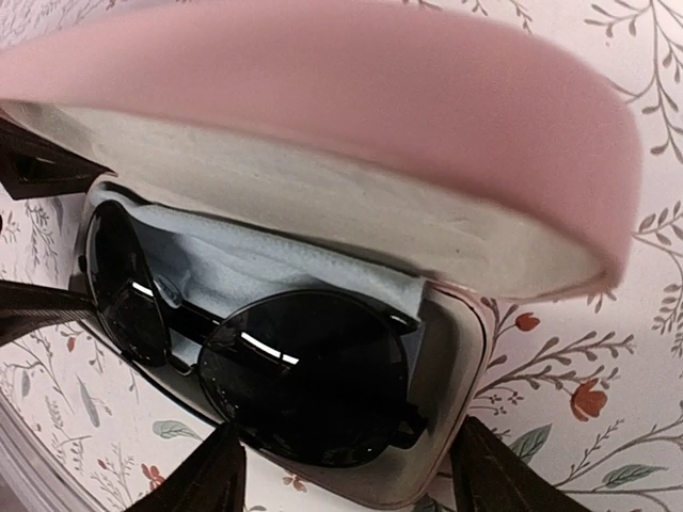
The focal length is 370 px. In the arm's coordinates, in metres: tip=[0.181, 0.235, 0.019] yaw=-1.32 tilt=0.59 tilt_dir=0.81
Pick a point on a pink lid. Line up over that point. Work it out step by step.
Pink lid: pixel (454, 117)
Going straight down, the gripper lands at: (348, 440)
Gap right in the image ≈ 0.031 m
Gap up in the image ≈ 0.092 m
Image right, in the arm's axes = (cos(yaw), sin(yaw)) = (cos(-1.32), sin(-1.32)) = (0.248, -0.969)
Image up, in the arm's axes = (-sin(yaw), cos(yaw)) = (0.969, 0.248)
Move = gap right · image right + gap up · image up = 0.031 · (0.248, -0.969) + 0.092 · (0.969, 0.248) = (0.097, -0.007) m
Target = tip + move = (0.181, 0.235) + (0.097, -0.007) = (0.278, 0.228) m
Length of the move = √(0.097² + (-0.007)²) = 0.097 m
Lined up to begin with (within 0.02 m)? 0.097 ≥ 0.02, so no
